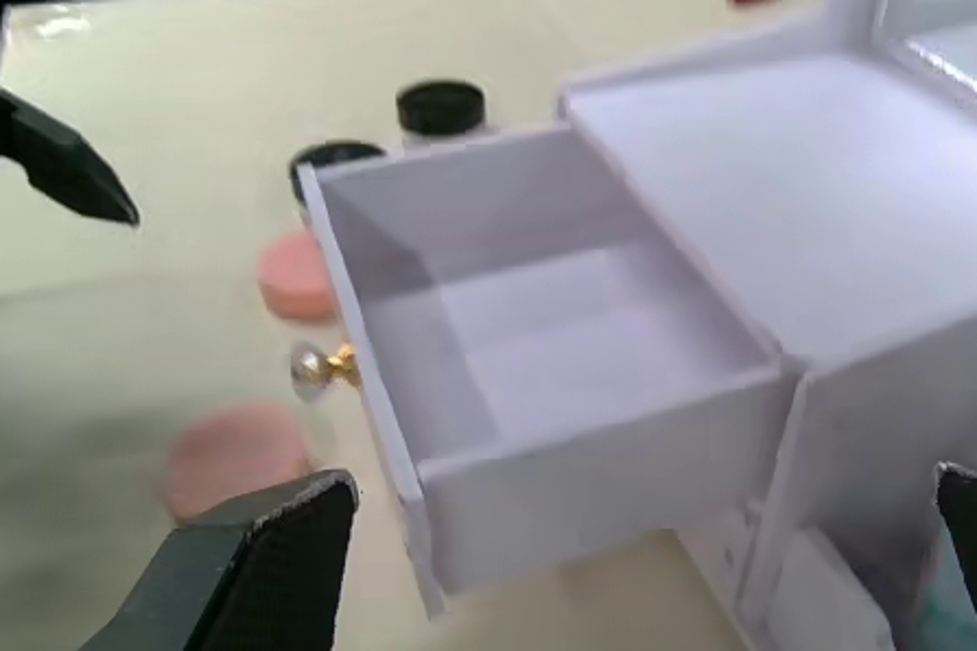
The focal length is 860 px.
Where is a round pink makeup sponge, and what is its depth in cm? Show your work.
Location: (248, 446)
Opposite edges: (163, 482), (297, 430)
Span in pixels = √((297 - 163)² + (482 - 430)²) = 144 px
Actual span ≈ 5.0 cm
Depth = focal length · actual span / span in pixels = 860 · 5.0 / 144 = 29.9 cm
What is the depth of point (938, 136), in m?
0.27
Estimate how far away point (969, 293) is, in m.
0.21
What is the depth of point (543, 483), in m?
0.20
